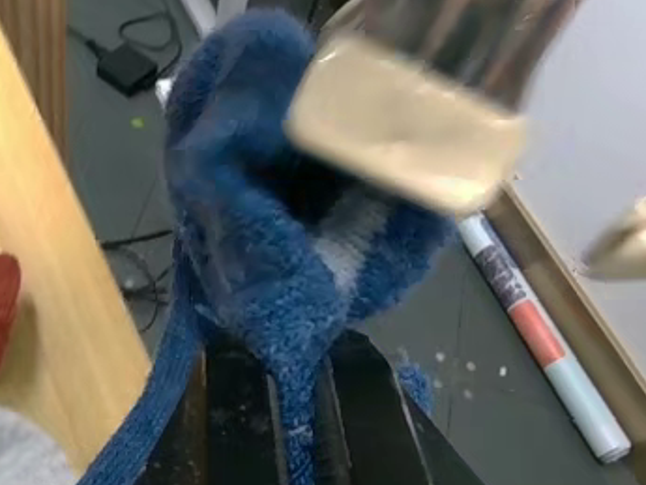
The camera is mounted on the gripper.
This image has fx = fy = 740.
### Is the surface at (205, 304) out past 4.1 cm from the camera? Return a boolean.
true

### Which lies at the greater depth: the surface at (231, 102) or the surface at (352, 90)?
the surface at (231, 102)

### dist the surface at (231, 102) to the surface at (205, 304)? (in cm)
about 2.9 cm

